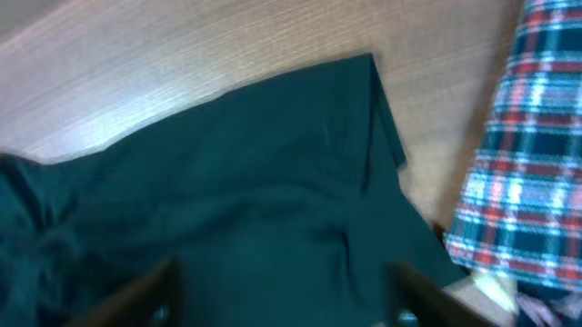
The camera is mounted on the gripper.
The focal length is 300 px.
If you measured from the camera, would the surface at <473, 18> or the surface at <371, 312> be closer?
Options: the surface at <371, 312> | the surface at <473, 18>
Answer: the surface at <473, 18>
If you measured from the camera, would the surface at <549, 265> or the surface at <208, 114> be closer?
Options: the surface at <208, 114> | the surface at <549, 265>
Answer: the surface at <549, 265>
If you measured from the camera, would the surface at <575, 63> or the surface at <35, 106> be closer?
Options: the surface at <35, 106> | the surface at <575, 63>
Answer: the surface at <575, 63>
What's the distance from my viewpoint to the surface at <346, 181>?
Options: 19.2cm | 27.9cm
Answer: 27.9cm
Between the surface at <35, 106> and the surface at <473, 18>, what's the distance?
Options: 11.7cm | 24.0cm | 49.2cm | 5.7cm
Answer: 49.2cm
